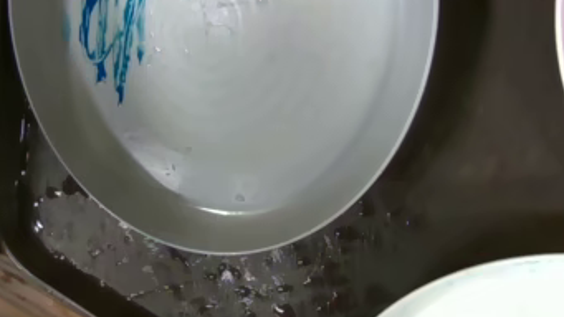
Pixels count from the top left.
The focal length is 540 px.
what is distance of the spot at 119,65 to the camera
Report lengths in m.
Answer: 0.244 metres
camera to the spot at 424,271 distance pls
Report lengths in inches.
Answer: 8.3 inches
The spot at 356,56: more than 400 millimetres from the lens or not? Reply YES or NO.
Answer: NO
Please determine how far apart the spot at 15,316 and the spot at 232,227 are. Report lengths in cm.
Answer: 19.3 centimetres
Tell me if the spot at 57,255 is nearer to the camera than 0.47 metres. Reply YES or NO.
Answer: YES
